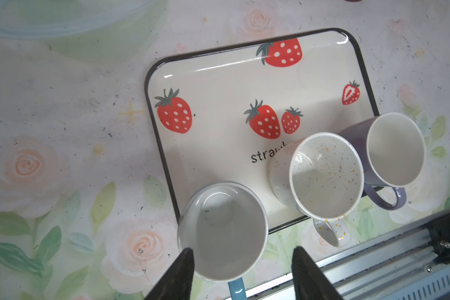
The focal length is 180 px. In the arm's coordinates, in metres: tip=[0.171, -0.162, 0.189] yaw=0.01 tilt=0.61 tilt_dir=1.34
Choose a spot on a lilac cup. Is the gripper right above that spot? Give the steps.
Lilac cup: pixel (392, 151)
Going straight down, the gripper lands at: (222, 209)
Gap right in the image: about 0.239 m
Gap up in the image: about 0.077 m
Image right, in the arm's axes = (cos(yaw), sin(yaw)) = (cos(0.01), sin(0.01)) = (1.000, 0.010)
Image up, in the arm's axes = (-sin(yaw), cos(yaw)) = (-0.010, 1.000)
Move = gap right * image right + gap up * image up = 0.239 * (1.000, 0.010) + 0.077 * (-0.010, 1.000) = (0.238, 0.079) m
Goal = tip + move = (0.171, -0.162) + (0.238, 0.079) = (0.409, -0.083) m
Length of the move = sqrt(0.238^2 + 0.079^2) = 0.251 m
Lined up (within 0.02 m)? 0.251 >= 0.02, so no
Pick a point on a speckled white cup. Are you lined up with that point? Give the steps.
Speckled white cup: pixel (325, 174)
Going straight down, the gripper lands at: (222, 209)
Gap right in the image: about 0.146 m
Gap up in the image: about 0.048 m
Image right, in the arm's axes = (cos(yaw), sin(yaw)) = (cos(0.01), sin(0.01)) = (1.000, 0.010)
Image up, in the arm's axes = (-sin(yaw), cos(yaw)) = (-0.010, 1.000)
Move = gap right * image right + gap up * image up = 0.146 * (1.000, 0.010) + 0.048 * (-0.010, 1.000) = (0.146, 0.049) m
Goal = tip + move = (0.171, -0.162) + (0.146, 0.049) = (0.317, -0.113) m
Length of the move = sqrt(0.146^2 + 0.049^2) = 0.154 m
Lined up (within 0.02 m)? 0.154 >= 0.02, so no
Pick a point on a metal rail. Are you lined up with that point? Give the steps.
Metal rail: pixel (370, 269)
Going straight down, the gripper lands at: (222, 209)
Gap right in the image: about 0.251 m
Gap up in the image: about -0.102 m
Image right, in the arm's axes = (cos(yaw), sin(yaw)) = (cos(0.01), sin(0.01)) = (1.000, 0.010)
Image up, in the arm's axes = (-sin(yaw), cos(yaw)) = (-0.010, 1.000)
Move = gap right * image right + gap up * image up = 0.251 * (1.000, 0.010) + (-0.102) * (-0.010, 1.000) = (0.252, -0.099) m
Goal = tip + move = (0.171, -0.162) + (0.252, -0.099) = (0.423, -0.261) m
Length of the move = sqrt(0.252^2 + (-0.099)^2) = 0.271 m
Lined up (within 0.02 m)? 0.271 >= 0.02, so no
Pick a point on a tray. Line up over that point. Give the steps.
Tray: pixel (230, 83)
Going straight down, the gripper lands at: (222, 209)
Gap right in the image: about 0.009 m
Gap up in the image: about 0.179 m
Image right, in the arm's axes = (cos(yaw), sin(yaw)) = (cos(0.01), sin(0.01)) = (1.000, 0.010)
Image up, in the arm's axes = (-sin(yaw), cos(yaw)) = (-0.010, 1.000)
Move = gap right * image right + gap up * image up = 0.009 * (1.000, 0.010) + 0.179 * (-0.010, 1.000) = (0.007, 0.179) m
Goal = tip + move = (0.171, -0.162) + (0.007, 0.179) = (0.178, 0.017) m
Length of the move = sqrt(0.007^2 + 0.179^2) = 0.179 m
Lined up to begin with (within 0.02 m)? 0.179 >= 0.02, so no
